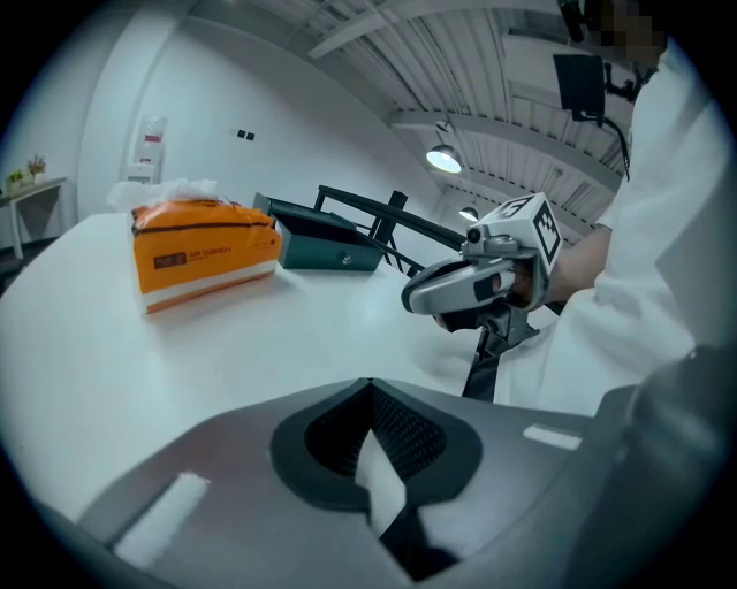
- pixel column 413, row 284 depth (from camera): 0.15 meters
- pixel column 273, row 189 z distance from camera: 2.18 meters
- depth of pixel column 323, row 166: 2.40 meters
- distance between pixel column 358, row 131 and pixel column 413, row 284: 3.54 meters
